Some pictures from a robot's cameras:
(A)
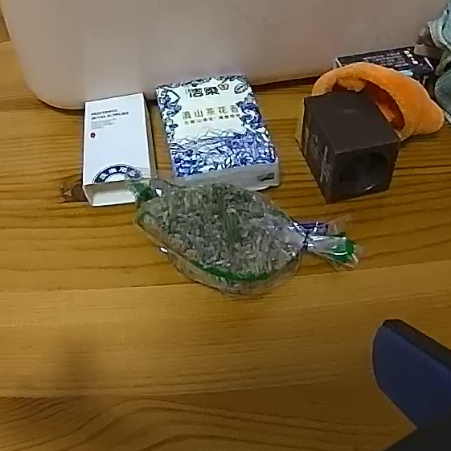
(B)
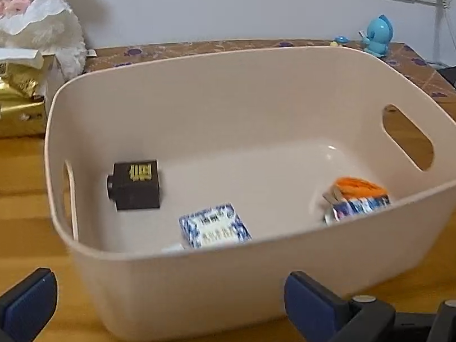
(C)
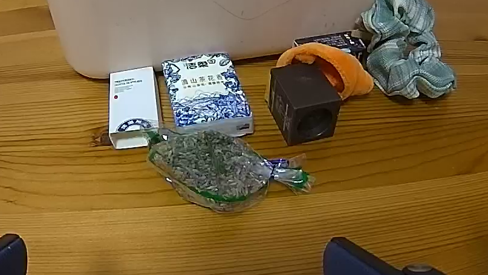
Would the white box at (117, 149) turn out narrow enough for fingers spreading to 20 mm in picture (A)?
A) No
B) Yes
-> A
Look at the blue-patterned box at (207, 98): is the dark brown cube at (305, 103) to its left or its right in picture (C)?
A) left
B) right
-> B
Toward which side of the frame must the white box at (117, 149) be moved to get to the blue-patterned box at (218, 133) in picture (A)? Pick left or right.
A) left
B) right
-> B
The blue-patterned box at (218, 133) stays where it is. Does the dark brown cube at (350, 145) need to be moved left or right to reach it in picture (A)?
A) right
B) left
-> B
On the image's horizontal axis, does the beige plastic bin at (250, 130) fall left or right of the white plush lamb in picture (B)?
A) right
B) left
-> A
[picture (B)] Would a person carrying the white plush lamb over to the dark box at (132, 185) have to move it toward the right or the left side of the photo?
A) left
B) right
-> B
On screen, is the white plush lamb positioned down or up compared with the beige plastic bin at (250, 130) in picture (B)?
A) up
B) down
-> A
